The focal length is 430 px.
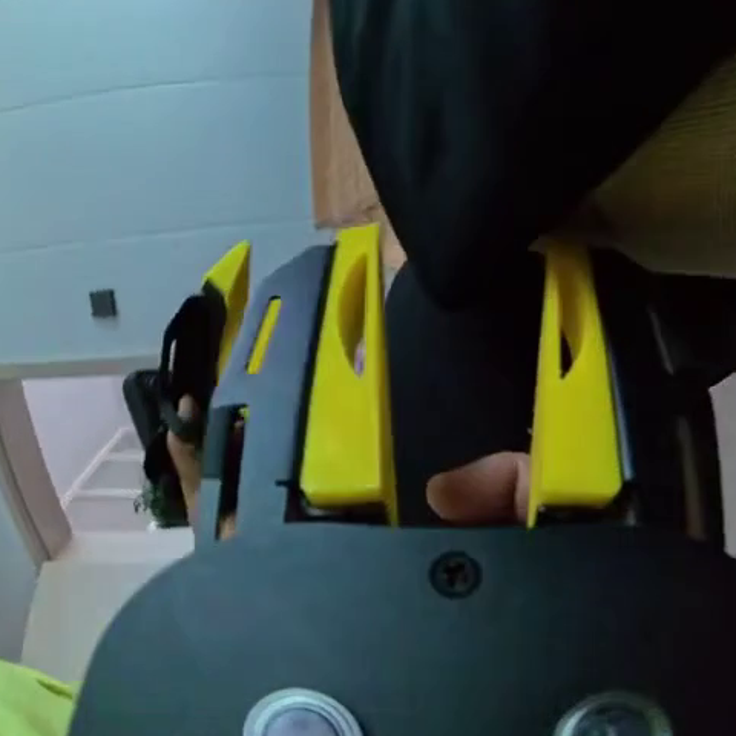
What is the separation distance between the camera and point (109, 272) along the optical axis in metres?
1.57

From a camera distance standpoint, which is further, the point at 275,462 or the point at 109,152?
the point at 109,152

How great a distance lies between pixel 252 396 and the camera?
0.08 meters

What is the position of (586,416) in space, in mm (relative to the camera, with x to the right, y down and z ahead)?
(37, 10, 69)

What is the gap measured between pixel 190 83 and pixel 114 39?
0.43 m

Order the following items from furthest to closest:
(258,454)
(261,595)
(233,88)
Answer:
(233,88), (258,454), (261,595)

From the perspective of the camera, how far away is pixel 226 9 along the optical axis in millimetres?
1283

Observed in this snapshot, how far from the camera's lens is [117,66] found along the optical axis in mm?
1314

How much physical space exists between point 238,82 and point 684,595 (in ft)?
5.96

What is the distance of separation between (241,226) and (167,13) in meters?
0.94

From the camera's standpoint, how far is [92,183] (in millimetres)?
1461

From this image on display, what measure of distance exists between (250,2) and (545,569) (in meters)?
1.95

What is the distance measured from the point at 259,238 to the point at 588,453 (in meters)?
1.67

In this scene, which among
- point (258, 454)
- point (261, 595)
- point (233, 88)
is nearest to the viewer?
point (261, 595)

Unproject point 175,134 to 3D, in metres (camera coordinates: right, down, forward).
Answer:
(-0.785, -0.828, 1.428)

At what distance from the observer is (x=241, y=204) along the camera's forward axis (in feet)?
5.06

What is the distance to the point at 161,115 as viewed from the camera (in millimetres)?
1400

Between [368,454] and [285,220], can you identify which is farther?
[285,220]

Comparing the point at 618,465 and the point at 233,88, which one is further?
the point at 233,88

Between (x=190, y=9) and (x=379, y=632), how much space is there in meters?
1.99

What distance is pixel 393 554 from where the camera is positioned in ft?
0.18

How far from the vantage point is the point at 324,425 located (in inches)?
3.06

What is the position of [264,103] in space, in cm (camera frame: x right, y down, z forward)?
(-44.3, -96.4, 142.4)
